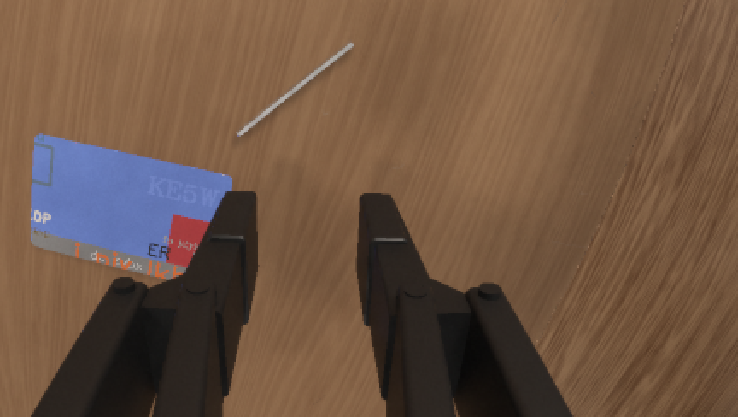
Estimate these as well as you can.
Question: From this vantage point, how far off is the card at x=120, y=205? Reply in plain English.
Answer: The camera is 21.3 centimetres from the card at x=120, y=205.

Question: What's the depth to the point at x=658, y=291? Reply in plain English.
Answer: The depth is 134.3 centimetres.

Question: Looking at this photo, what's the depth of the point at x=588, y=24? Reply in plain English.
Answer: That's 20.7 centimetres.

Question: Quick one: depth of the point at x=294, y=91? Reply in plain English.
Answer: About 20.1 centimetres.

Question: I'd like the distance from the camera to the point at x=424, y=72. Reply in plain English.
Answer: Maybe 20.7 centimetres.

